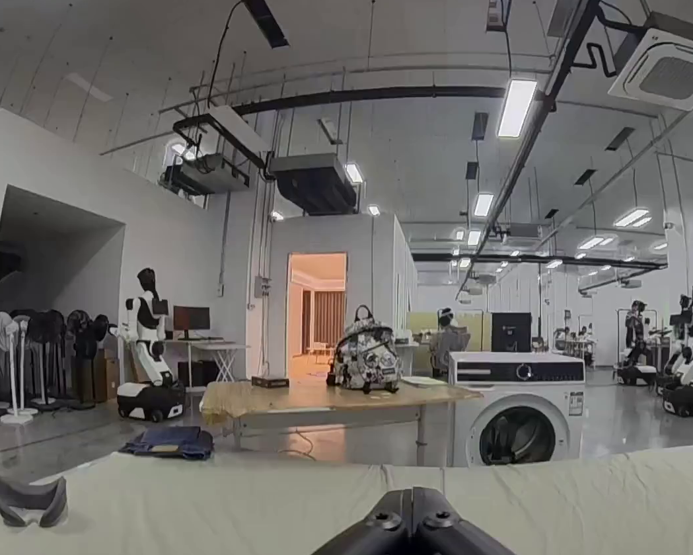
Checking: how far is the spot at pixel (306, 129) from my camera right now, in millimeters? Roughly 7362 millimeters
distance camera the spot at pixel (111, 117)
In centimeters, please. Roughly 598.4 centimeters
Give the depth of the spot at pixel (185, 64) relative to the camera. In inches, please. Roughly 220.9 inches
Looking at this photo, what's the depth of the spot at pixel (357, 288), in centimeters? Roughly 669.0 centimeters
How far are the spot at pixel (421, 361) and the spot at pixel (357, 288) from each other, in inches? Roughly 68.5 inches
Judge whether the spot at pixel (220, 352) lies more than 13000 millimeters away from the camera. No
